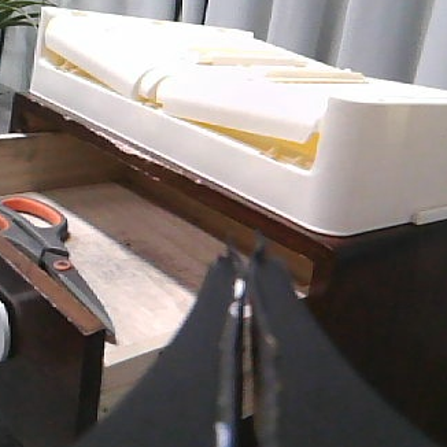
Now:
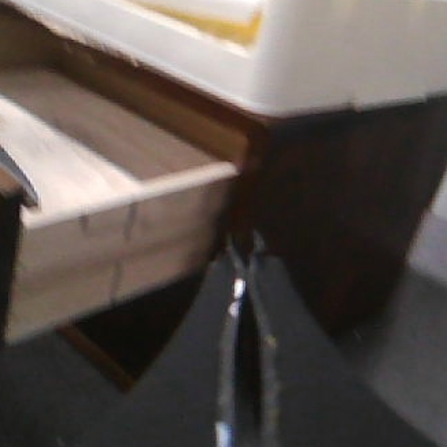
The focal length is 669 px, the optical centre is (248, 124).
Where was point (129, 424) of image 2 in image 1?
on the gripper
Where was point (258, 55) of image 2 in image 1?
[318, 175]
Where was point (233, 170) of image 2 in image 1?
[298, 292]
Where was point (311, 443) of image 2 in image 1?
on the gripper
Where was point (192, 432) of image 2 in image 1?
on the gripper
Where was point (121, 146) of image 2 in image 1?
[184, 261]
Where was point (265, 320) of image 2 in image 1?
on the gripper
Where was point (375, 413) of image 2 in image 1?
on the gripper
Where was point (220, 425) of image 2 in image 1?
on the gripper
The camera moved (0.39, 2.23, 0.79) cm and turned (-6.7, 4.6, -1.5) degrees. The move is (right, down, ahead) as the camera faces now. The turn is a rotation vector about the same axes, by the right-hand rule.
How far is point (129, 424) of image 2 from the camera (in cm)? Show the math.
In image 1: it moves with the camera, so can't triangulate
Depth by eye ~ 6.9 cm
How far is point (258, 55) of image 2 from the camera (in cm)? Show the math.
In image 1: (318, 175)
Lens distortion: small
Without the rotation = (318, 175) rotated by (6.7, -4.6, 1.5) degrees = (264, 98)
Shift in y = 98 - 55 = 43 px
Pixels from centre = 98 - 124 = -26 px
Depth = (focal length * move down - pixels from centre * move ahead) / shift = (669 * 2.23 - (-26) * 0.79) / 43 = (1491.87 - (-20.54)) / 43 = 1512.41 / 43 = 35.2 cm
